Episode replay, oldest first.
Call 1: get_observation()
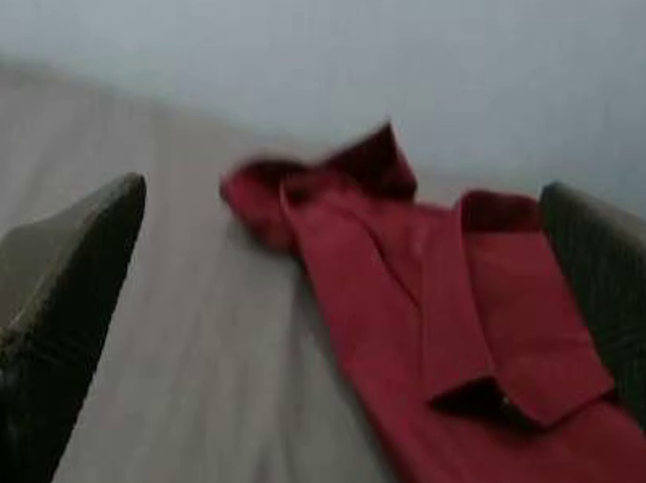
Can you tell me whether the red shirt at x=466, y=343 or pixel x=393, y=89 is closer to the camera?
That's the red shirt at x=466, y=343.

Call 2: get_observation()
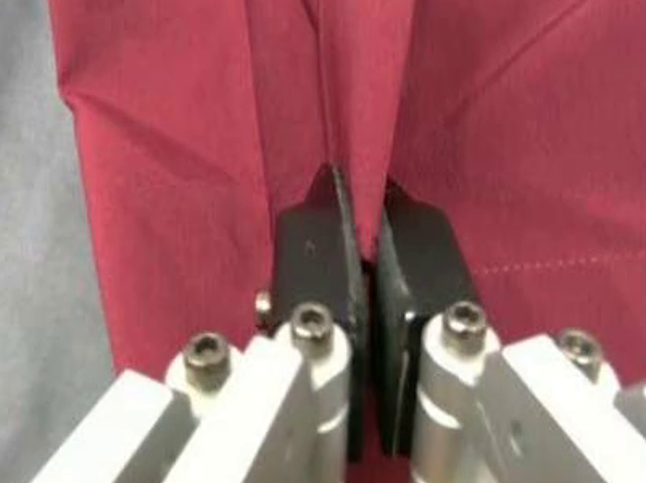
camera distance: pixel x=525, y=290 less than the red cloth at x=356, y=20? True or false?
false

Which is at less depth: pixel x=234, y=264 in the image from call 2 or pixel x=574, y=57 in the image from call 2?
That would be pixel x=234, y=264 in the image from call 2.

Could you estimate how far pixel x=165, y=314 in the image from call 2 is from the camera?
That's 13.7 centimetres.

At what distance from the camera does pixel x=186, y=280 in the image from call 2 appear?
Close to 14.0 centimetres.

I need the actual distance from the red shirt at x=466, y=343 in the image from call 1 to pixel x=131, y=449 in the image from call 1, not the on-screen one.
Just about 22.4 centimetres.

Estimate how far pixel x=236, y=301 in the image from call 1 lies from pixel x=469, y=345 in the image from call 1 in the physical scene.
17.6 centimetres

